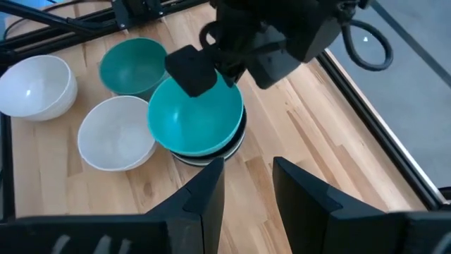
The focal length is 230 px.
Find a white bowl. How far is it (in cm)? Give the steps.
Pixel: (116, 141)
Opposite edges: (107, 99), (122, 170)
Size in pixels = √((122 − 107)² + (170 − 99)²) = 73 px
Physical size ≈ 14.3 cm
Distance = focal length × physical size / size in pixels = 230 × 14.3 / 73 = 45.1 cm
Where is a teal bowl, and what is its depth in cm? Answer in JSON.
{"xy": [193, 123], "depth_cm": 38.8}
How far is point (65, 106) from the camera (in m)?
0.493
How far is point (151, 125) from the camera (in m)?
0.348
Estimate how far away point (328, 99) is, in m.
0.530
